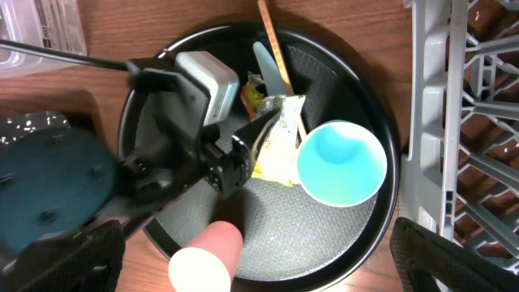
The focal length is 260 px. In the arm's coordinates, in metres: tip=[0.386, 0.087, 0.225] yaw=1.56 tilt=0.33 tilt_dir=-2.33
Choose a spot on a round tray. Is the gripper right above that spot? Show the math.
Round tray: pixel (310, 239)
Going straight down, the gripper lands at: (299, 150)
Offset right in the image ~ 0.012 m
Offset up in the image ~ -0.137 m
Image right, in the arm's axes = (cos(yaw), sin(yaw)) = (cos(1.56), sin(1.56)) = (0.011, 1.000)
Image up, in the arm's axes = (-sin(yaw), cos(yaw)) = (-1.000, 0.011)
Move = offset right * image right + offset up * image up = 0.012 * (0.011, 1.000) + (-0.137) * (-1.000, 0.011) = (0.137, 0.010) m
New position = tip + move = (0.386, 0.087) + (0.137, 0.010) = (0.523, 0.097) m
Distance to move = sqrt(0.137**2 + 0.010**2) = 0.137 m
Lined up (within 0.02 m)? 0.137 >= 0.02, so no
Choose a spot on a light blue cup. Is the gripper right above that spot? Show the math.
Light blue cup: pixel (341, 157)
Going straight down, the gripper lands at: (299, 150)
Offset right in the image ~ 0.041 m
Offset up in the image ~ -0.022 m
Image right, in the arm's axes = (cos(yaw), sin(yaw)) = (cos(1.56), sin(1.56)) = (0.011, 1.000)
Image up, in the arm's axes = (-sin(yaw), cos(yaw)) = (-1.000, 0.011)
Move = offset right * image right + offset up * image up = 0.041 * (0.011, 1.000) + (-0.022) * (-1.000, 0.011) = (0.022, 0.041) m
New position = tip + move = (0.386, 0.087) + (0.022, 0.041) = (0.408, 0.128) m
Distance to move = sqrt(0.022**2 + 0.041**2) = 0.047 m
Lined up (within 0.02 m)? 0.047 >= 0.02, so no
